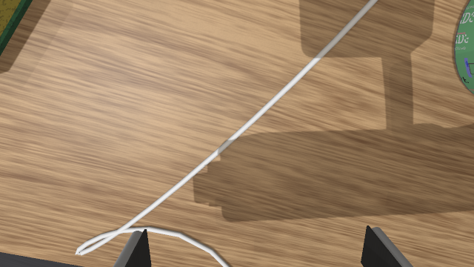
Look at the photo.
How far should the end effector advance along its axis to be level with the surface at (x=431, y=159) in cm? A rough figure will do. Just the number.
6
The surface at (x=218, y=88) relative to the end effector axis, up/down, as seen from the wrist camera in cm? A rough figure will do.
up 7
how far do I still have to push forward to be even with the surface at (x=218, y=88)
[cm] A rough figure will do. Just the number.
5
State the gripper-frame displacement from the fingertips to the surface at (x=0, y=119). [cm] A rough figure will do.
left 15, up 5, forward 5
